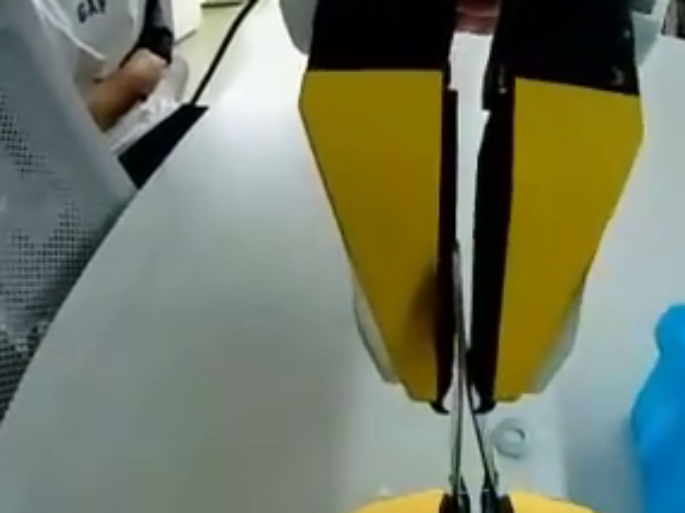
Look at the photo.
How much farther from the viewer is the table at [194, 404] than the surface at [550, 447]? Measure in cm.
2.8 centimetres
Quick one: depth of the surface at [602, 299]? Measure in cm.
20.9 centimetres
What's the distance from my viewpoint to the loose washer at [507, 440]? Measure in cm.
16.3 centimetres
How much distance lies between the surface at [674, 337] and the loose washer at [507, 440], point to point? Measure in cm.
6.9 centimetres
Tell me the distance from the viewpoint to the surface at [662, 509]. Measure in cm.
11.9 centimetres
